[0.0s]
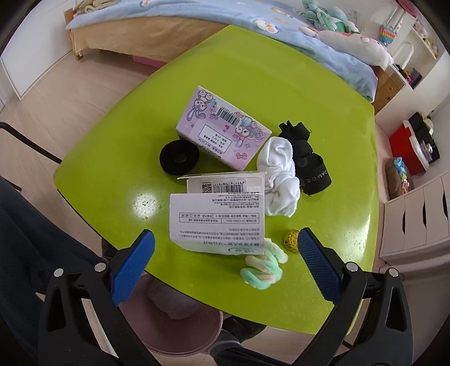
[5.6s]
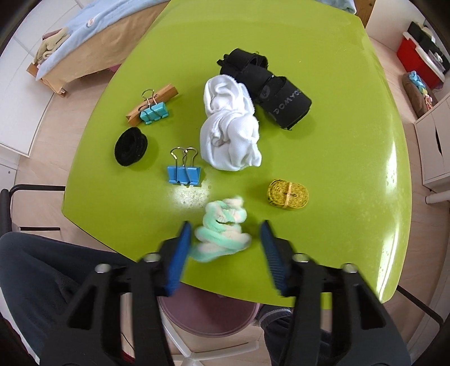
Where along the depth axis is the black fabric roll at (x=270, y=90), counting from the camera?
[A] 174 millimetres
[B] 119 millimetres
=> B
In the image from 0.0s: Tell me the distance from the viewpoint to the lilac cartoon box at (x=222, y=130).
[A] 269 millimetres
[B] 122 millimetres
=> B
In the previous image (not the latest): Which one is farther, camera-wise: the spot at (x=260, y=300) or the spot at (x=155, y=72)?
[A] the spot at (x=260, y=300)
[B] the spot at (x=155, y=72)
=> B
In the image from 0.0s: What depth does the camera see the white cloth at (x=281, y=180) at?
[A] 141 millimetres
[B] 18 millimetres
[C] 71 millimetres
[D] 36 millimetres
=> A
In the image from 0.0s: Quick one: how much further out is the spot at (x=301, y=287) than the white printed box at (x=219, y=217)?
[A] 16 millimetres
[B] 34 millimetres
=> B
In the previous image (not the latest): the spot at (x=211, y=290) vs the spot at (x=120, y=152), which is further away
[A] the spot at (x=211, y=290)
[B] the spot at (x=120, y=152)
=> B
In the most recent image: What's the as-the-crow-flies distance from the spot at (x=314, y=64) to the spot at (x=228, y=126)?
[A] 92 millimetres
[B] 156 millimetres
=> B
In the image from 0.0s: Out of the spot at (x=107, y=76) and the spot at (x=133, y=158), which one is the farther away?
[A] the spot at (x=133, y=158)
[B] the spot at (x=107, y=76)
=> B
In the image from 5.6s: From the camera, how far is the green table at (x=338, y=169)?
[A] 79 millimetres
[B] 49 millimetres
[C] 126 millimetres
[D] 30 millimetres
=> C
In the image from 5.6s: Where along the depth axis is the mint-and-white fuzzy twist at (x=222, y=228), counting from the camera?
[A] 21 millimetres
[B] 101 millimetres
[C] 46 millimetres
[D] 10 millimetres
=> B
